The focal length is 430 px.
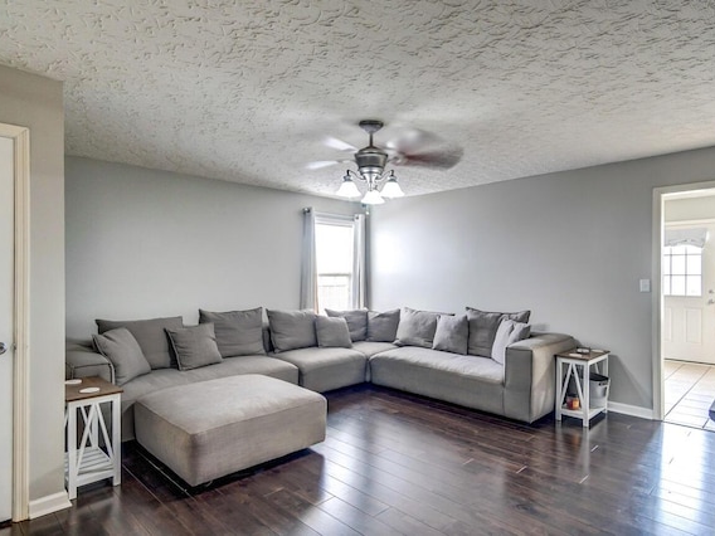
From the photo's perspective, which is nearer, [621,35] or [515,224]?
[621,35]

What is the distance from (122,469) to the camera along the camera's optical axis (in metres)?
3.06

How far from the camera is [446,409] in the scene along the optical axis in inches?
169

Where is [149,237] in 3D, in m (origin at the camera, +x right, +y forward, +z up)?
(-2.17, 4.53, 0.32)

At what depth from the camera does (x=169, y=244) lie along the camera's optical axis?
15.4ft

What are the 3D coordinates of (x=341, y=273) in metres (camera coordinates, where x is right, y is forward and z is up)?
(-0.23, 6.41, -0.08)

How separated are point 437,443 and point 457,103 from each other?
2564 mm

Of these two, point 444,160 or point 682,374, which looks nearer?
point 444,160

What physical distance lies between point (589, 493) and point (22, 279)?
3.54 metres

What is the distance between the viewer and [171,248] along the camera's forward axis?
4704mm

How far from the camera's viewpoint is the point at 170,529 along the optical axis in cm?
234

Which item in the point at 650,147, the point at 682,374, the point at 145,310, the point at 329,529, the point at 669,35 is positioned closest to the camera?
the point at 669,35

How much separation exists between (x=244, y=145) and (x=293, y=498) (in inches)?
108

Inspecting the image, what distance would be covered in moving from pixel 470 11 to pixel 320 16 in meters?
0.62

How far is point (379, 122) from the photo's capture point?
304 centimetres

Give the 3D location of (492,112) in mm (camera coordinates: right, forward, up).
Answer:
(911, 2861, 1045)

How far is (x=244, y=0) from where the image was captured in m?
1.71

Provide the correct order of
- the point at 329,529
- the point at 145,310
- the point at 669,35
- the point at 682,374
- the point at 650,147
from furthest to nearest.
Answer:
the point at 682,374, the point at 145,310, the point at 650,147, the point at 329,529, the point at 669,35

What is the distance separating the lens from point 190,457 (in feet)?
8.80

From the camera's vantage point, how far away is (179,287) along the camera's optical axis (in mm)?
4758

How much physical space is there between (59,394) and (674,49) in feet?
12.2

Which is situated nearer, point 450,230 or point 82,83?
point 82,83

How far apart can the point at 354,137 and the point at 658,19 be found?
210 centimetres
